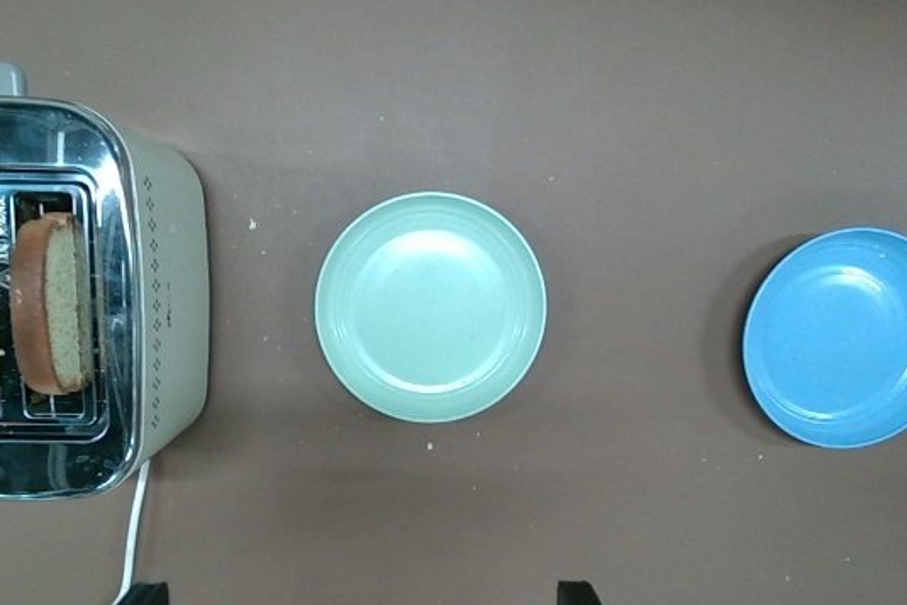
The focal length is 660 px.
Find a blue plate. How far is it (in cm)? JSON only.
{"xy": [846, 336], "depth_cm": 58.8}
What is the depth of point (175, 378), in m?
0.48
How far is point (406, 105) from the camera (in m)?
0.56
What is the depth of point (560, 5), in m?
0.55
